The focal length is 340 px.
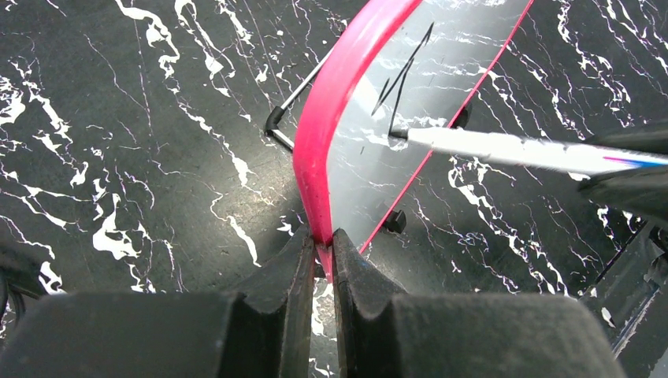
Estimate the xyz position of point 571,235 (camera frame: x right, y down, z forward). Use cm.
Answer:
(29.5, 5.3, 40.8)

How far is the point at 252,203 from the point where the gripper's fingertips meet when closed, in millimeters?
185

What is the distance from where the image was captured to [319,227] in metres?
0.115

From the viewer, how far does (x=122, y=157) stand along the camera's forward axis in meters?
0.300

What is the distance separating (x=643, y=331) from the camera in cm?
40.9

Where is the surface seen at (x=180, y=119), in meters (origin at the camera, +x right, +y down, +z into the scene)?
(-0.138, -0.069, 0.318)

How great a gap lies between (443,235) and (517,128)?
172 mm

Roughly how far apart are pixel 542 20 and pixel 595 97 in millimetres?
126

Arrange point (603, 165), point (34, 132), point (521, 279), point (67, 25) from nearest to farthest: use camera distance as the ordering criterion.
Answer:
point (603, 165) → point (34, 132) → point (67, 25) → point (521, 279)

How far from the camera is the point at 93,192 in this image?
0.950 ft

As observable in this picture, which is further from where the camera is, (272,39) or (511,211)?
(511,211)

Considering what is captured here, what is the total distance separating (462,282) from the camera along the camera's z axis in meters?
0.361

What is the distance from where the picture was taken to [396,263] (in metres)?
0.347

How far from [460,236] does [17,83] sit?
0.443m

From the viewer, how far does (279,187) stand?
330mm

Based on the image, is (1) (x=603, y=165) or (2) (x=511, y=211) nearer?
(1) (x=603, y=165)

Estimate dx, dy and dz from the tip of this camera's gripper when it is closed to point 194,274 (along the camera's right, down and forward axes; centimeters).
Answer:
(-11.5, 5.5, 14.9)

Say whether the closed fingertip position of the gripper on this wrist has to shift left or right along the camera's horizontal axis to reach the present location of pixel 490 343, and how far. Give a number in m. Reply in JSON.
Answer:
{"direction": "right", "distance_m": 0.017}

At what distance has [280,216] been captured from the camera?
1.068ft

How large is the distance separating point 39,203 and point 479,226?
0.421 meters

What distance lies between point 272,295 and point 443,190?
1.086ft

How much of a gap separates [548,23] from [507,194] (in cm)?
25.9

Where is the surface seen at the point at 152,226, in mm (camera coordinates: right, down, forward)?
(-154, 30, 297)

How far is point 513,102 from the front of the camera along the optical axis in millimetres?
420

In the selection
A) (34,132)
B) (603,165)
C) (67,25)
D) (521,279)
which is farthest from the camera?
(521,279)

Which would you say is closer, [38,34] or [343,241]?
[343,241]

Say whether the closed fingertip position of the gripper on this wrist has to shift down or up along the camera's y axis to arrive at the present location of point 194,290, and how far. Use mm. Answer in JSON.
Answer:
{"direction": "down", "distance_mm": 68}
